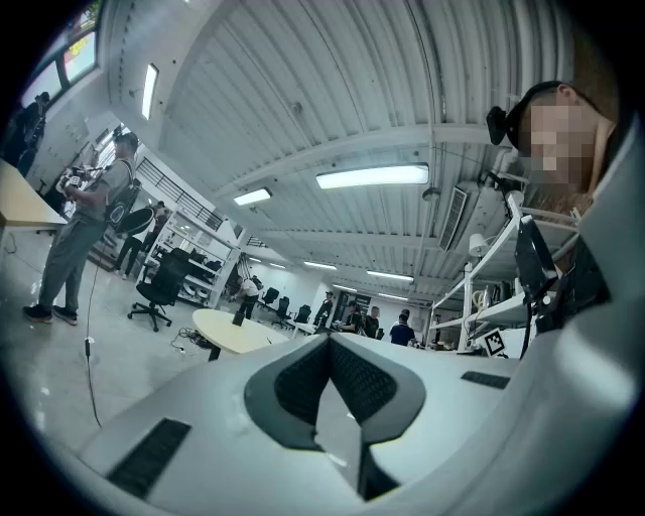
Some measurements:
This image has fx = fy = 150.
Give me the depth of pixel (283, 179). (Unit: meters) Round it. 2.42 m
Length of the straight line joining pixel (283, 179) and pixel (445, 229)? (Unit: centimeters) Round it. 269 cm
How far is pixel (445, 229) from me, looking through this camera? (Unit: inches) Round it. 73 in
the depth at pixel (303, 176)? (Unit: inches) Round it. 88 in
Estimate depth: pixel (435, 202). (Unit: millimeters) 1796 mm
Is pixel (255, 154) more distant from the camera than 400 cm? no
